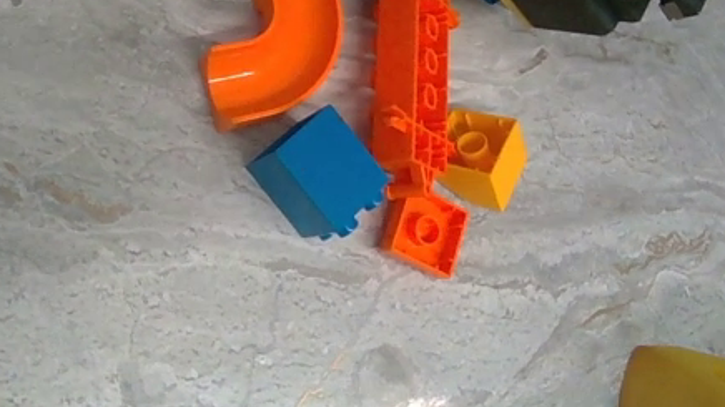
### Which side of the blue cube at (320, 171) is the midpoint between the yellow brick at (483, 155) and the blue cube at (320, 171), right or left? Return JSON.
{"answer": "right"}

### If the image is split into two equal columns numbered 0 and 1 from the right, which holds the yellow brick at (483, 155), column 0 or column 1? Return JSON.
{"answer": "column 0"}

